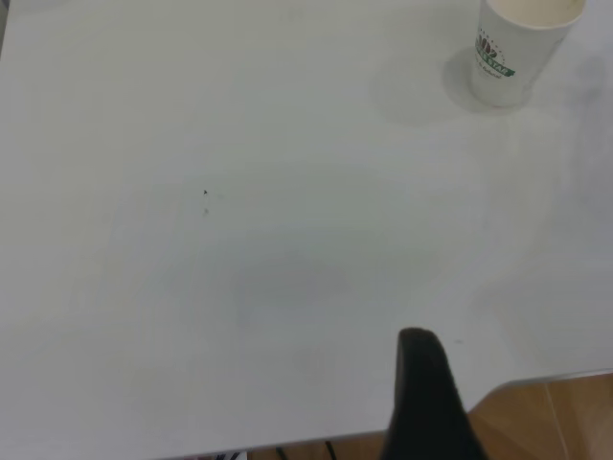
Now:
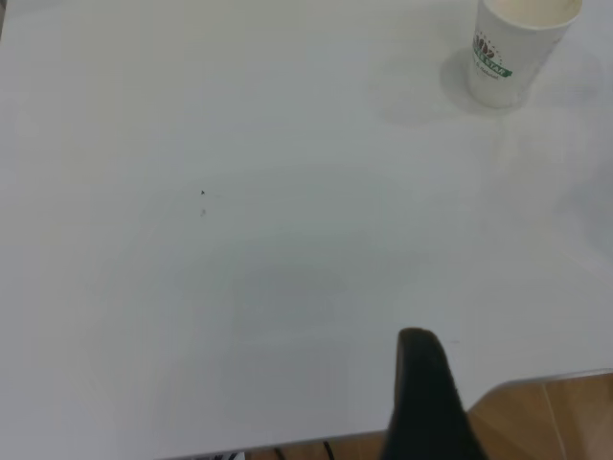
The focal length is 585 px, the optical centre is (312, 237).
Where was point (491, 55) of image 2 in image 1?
[494, 54]
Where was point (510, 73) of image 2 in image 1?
[512, 72]
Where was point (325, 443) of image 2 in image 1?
[327, 443]
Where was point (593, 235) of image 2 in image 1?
[595, 235]
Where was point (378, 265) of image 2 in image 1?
[380, 265]
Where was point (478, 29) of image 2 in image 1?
[480, 28]
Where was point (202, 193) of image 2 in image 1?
[204, 193]
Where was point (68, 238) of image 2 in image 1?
[70, 237]
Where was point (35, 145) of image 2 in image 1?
[38, 144]
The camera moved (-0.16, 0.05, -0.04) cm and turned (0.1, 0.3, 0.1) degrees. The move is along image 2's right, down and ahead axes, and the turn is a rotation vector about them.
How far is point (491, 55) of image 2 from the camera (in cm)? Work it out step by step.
Match in image 1: (494, 54)
Lens distortion: small
With the camera's turn undone = (494, 54) rotated by (-0.1, -0.3, -0.1) degrees = (490, 55)
Disparity in x = 490 - 491 = -1 px, too small to triangulate
Estimated depth ≈ 51.9 cm
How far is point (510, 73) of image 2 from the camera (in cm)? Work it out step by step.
Match in image 1: (512, 72)
Lens distortion: small
With the camera's turn undone = (512, 72) rotated by (-0.1, -0.3, -0.1) degrees = (508, 73)
Disparity in x = 508 - 510 = -2 px, too small to triangulate
Estimated depth ≈ 52.9 cm
